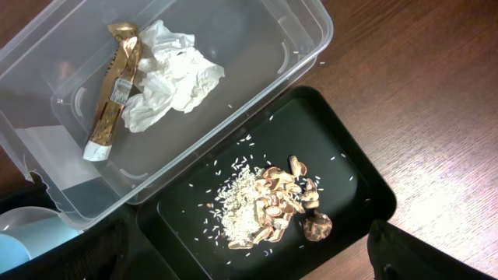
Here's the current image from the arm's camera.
Q: If I wanted my jaws lined up with the black rectangular tray @ x=296, y=127, how far would I slide sideways? Use a full sentence.
A: The TCP must translate sideways to align with the black rectangular tray @ x=296, y=127, by 6.2 centimeters to the right.
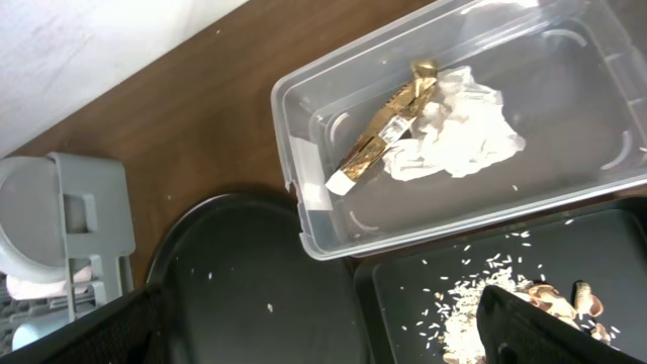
Q: If I wanted my jaws lined up with the black rectangular tray @ x=591, y=251, how far would I slide sideways? Use a full sentence.
A: The TCP must translate sideways to align with the black rectangular tray @ x=591, y=251, by 24.6 centimeters to the right.
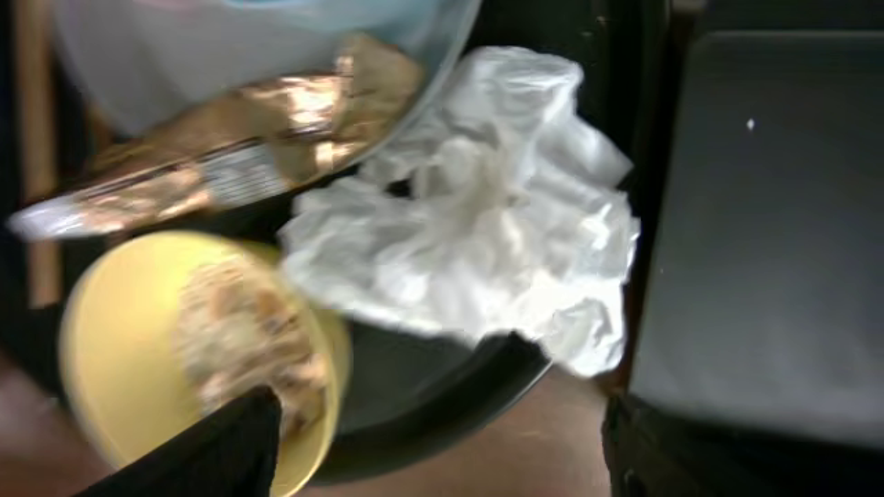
Q: If I wanted my jaws lined up with the gold-brown wrapper @ x=283, y=130, how far would I slide sideways? Use a full sentence.
A: The TCP must translate sideways to align with the gold-brown wrapper @ x=283, y=130, by 6.0 centimeters to the left.
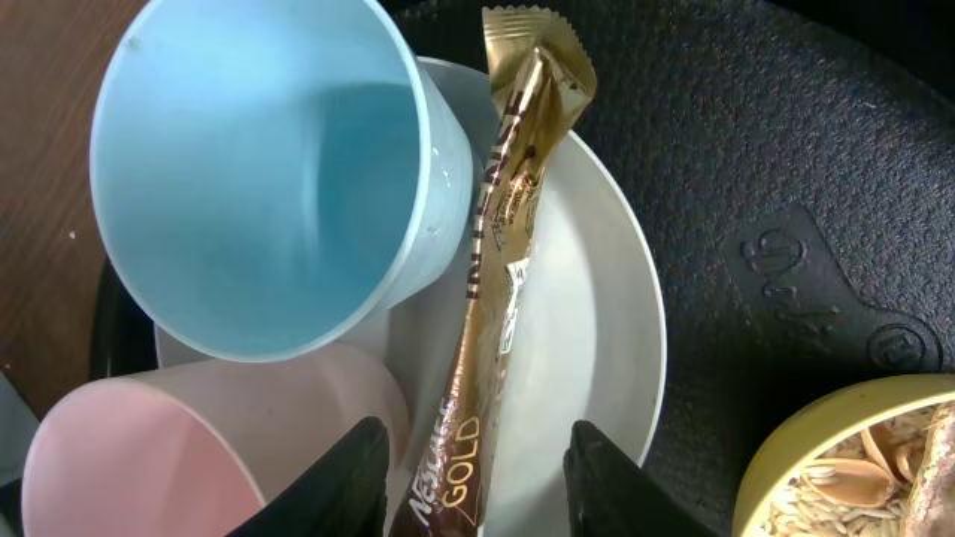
Q: If I wanted my jaws lined up with the yellow bowl @ x=870, y=402, how far would I slide sideways? Use a full sentence.
A: The TCP must translate sideways to align with the yellow bowl @ x=870, y=402, by 10.3 centimeters to the right.
